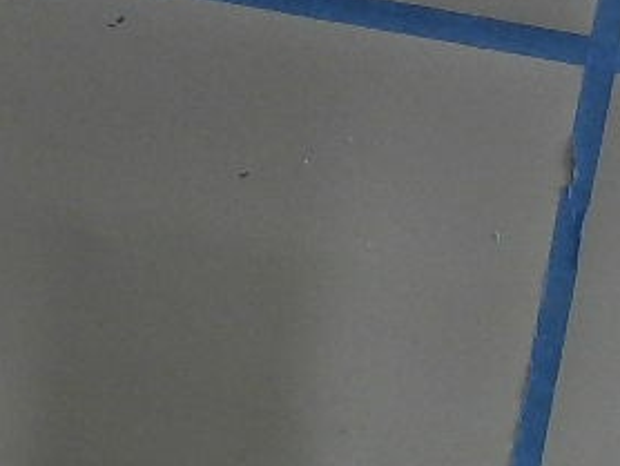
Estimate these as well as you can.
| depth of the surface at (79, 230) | 35 centimeters |
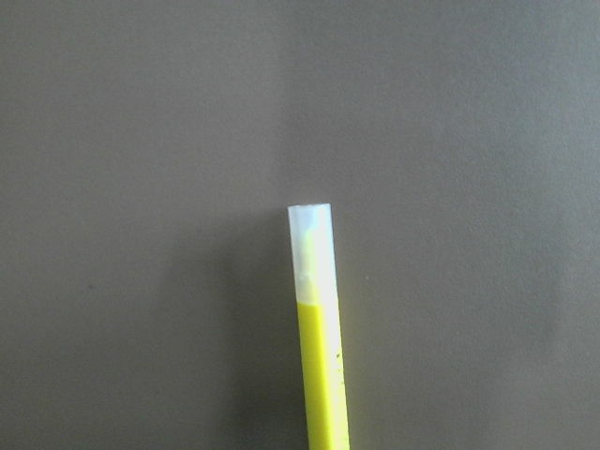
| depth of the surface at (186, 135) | 16 centimeters |
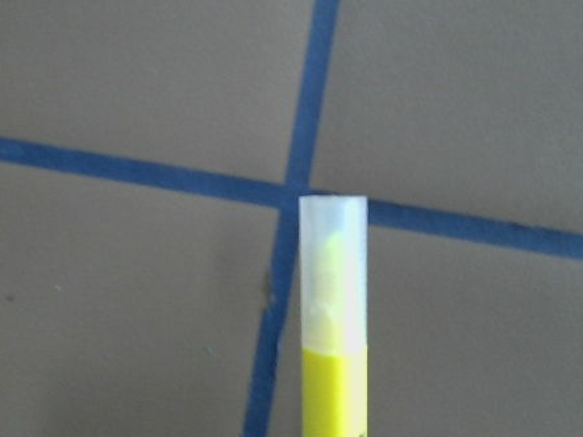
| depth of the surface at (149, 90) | 26 centimeters |
